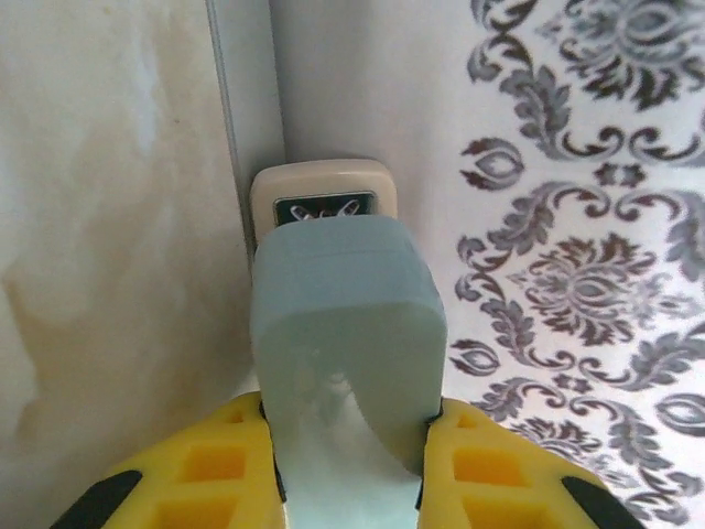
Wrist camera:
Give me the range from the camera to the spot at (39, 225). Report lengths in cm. I'd estimate 5.9 centimetres.
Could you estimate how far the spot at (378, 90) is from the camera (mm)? 113 millimetres, roughly.
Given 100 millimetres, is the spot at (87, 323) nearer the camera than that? yep
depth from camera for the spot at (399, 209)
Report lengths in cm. Its depth is about 12.3 centimetres.
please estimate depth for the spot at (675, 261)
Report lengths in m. About 0.098 metres.
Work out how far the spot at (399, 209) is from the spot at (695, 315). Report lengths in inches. roughly 3.0 inches
